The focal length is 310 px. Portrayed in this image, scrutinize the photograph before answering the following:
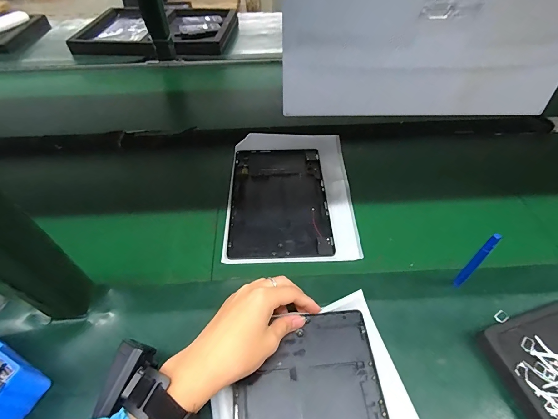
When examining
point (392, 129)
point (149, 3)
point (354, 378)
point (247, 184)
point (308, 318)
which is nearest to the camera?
point (354, 378)

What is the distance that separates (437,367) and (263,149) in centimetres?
43.5

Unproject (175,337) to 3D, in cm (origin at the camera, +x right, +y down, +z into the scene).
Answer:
(-12.4, 15.3, 37.5)

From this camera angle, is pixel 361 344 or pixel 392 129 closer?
pixel 361 344

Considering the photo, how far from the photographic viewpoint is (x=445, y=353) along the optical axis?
0.358 meters

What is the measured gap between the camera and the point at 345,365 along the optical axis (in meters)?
0.348

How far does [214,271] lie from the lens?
17.06 inches

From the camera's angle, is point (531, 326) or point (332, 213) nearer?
point (531, 326)

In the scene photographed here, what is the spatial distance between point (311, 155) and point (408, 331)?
337mm

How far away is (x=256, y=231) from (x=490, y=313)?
322 mm

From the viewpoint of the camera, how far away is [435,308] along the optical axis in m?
0.393

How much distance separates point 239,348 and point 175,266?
7.13 inches

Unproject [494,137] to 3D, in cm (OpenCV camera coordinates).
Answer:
(45.2, -15.0, 65.9)

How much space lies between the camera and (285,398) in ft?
1.080

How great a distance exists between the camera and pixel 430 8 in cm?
40.1

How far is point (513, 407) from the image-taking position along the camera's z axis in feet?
1.044

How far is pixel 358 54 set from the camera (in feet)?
1.480

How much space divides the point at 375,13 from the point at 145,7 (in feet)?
1.927

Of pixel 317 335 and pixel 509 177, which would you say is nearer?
pixel 317 335

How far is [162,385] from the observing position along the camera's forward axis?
269 mm

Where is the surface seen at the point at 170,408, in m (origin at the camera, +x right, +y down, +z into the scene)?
(-0.090, 0.165, 0.260)

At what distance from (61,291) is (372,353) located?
376 mm

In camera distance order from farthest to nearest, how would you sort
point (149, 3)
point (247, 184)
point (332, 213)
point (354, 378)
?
point (149, 3) → point (247, 184) → point (332, 213) → point (354, 378)
